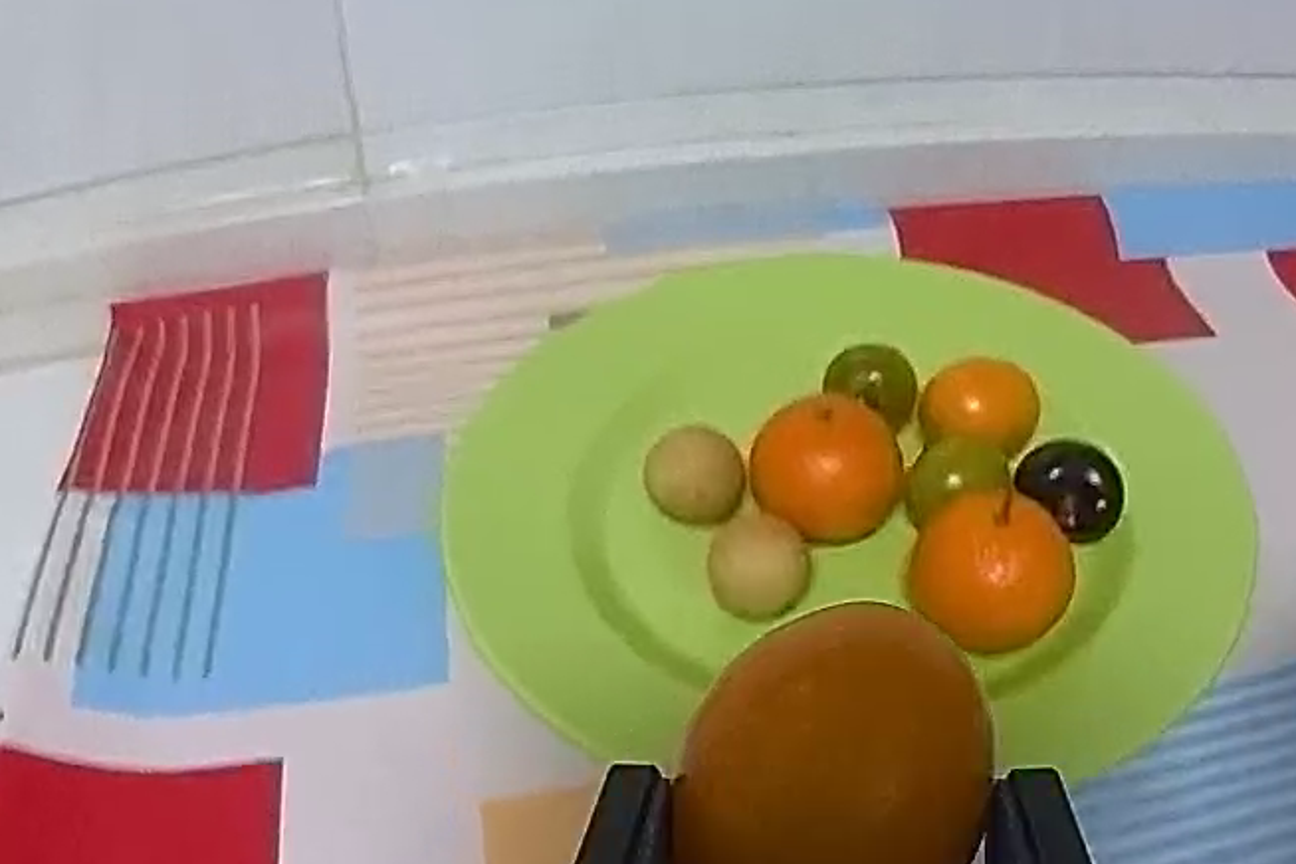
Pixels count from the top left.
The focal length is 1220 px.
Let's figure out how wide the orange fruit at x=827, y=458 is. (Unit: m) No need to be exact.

0.04 m.

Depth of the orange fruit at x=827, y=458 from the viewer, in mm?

311 mm.

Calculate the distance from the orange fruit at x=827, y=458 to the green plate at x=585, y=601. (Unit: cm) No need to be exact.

7 cm.

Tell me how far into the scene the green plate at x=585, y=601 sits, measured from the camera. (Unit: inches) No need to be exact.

12 in.

